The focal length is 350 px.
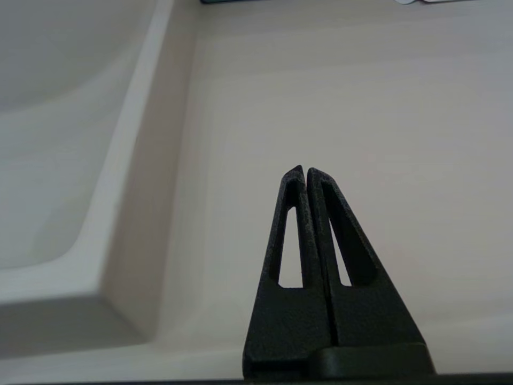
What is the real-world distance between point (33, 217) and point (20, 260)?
0.135ft

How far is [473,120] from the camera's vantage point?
256 mm

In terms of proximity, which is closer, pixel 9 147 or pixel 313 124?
pixel 313 124

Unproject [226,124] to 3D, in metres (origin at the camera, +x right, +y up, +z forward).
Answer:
(-0.024, 0.056, 0.289)

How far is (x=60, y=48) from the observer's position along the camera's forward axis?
1.255 feet

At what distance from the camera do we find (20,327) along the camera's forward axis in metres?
0.170

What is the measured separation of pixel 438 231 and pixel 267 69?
8.52 inches

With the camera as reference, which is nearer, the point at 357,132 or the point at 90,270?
the point at 90,270

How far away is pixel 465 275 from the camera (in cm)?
18.4

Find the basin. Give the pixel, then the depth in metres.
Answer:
(20,133), 0.379 metres

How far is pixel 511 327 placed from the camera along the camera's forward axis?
0.163 metres

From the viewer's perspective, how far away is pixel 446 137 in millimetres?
249

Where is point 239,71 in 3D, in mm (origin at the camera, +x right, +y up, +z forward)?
(-16, 118, 336)

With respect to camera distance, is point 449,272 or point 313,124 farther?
point 313,124

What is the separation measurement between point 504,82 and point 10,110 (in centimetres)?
51.0

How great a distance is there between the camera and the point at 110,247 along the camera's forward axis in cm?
16.2

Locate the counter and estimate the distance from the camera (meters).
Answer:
[421, 106], 0.273 meters

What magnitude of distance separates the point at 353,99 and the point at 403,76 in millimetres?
58

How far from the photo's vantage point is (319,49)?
342 millimetres
